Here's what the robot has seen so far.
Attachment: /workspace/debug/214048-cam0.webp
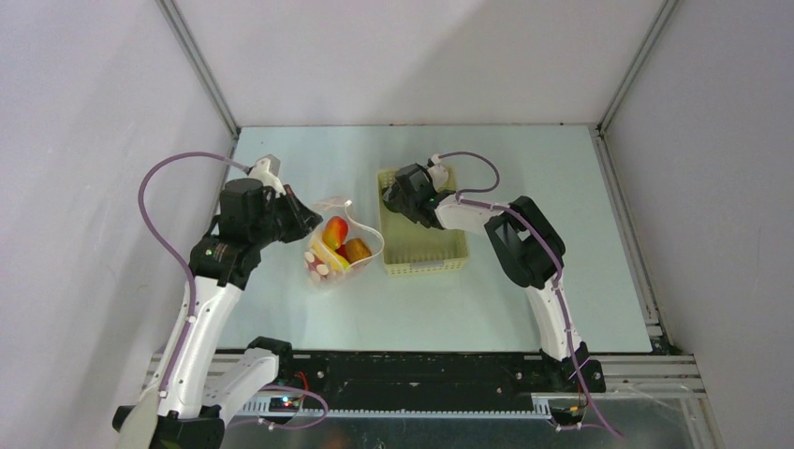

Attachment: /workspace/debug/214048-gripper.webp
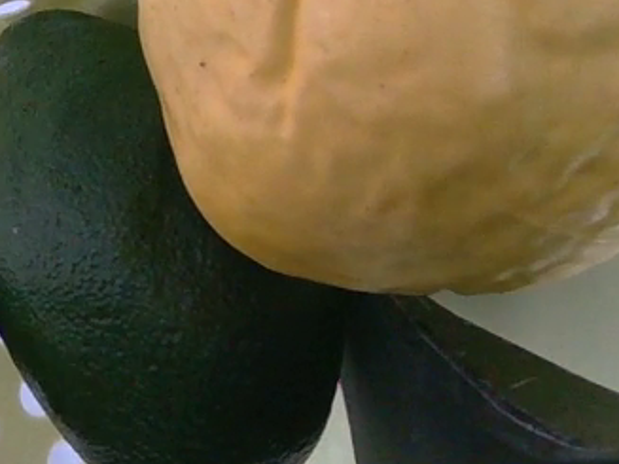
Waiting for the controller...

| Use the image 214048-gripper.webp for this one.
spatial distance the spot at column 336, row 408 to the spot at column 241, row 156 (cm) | 9.5 |
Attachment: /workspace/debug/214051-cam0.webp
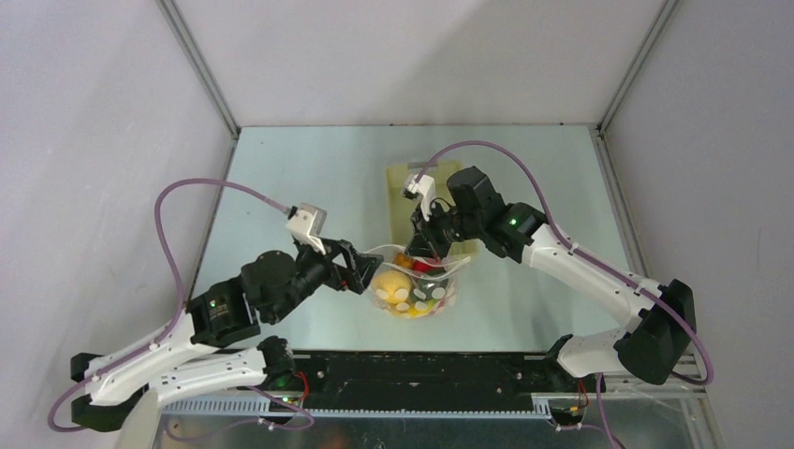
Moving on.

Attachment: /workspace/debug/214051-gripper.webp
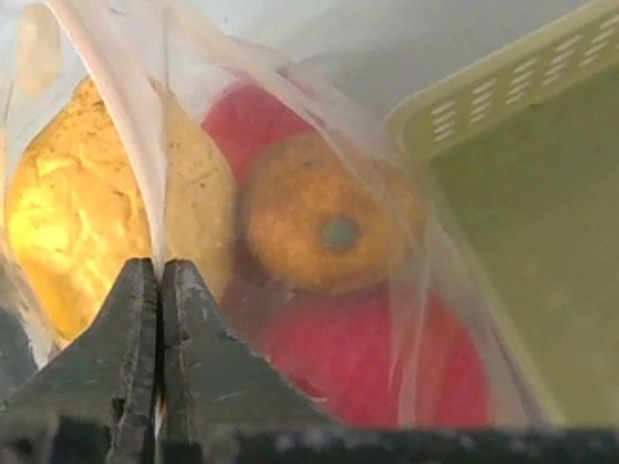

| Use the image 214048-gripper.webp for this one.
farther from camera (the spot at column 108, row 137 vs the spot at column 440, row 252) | spot at column 108, row 137 |
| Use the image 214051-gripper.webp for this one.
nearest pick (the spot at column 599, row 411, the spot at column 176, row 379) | spot at column 176, row 379 |
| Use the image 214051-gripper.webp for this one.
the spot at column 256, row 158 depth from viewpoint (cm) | 21.3 |
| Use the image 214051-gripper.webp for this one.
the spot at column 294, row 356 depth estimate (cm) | 21.2 |
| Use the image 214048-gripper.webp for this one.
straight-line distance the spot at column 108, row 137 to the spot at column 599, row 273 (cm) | 7.9 |
